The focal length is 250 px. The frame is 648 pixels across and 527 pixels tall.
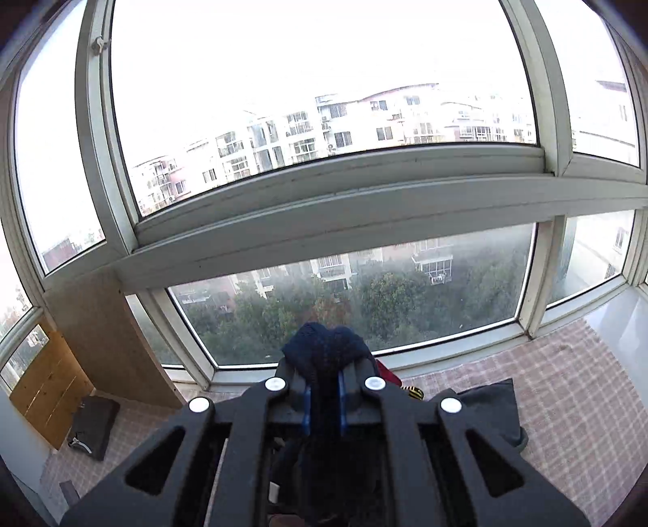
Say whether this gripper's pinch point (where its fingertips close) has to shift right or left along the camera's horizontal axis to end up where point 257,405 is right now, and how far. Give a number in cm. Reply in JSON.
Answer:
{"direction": "left", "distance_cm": 2.3}

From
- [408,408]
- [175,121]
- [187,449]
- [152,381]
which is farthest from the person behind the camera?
[152,381]

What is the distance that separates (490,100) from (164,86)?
630mm

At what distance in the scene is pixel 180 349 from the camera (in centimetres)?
55.8

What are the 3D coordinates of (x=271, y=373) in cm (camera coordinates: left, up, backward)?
(14.3, -27.7, -62.1)

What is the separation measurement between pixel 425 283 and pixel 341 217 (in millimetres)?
262

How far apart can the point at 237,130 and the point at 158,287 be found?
36.0cm

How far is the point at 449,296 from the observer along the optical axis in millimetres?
524

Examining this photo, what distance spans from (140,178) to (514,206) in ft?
2.44

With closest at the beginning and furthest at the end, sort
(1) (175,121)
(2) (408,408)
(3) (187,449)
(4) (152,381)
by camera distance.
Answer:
(3) (187,449), (2) (408,408), (1) (175,121), (4) (152,381)

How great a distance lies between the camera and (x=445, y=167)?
0.37m

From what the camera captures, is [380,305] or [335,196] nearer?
[335,196]

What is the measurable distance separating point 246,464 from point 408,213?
37.0 centimetres

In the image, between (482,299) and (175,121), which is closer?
(175,121)

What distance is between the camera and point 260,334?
59.3cm

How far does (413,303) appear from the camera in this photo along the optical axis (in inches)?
21.07

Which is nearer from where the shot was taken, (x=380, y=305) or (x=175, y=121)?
(x=175, y=121)

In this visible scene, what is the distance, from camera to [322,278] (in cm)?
50.7

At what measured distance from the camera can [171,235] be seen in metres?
0.43

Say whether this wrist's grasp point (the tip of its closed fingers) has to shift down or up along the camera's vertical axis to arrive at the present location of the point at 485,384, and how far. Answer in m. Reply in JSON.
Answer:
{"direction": "down", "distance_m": 0.227}

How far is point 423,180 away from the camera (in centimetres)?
34.4

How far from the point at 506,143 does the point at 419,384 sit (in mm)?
559

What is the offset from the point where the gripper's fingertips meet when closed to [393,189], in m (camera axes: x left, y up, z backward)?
(-0.099, 0.154, -0.211)

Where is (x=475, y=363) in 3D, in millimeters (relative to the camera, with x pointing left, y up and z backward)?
(-373, -231, -506)

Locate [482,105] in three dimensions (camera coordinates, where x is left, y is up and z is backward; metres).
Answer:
(-0.298, 0.312, -0.325)

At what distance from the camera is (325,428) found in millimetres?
92

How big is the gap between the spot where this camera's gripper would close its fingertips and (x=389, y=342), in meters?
0.51
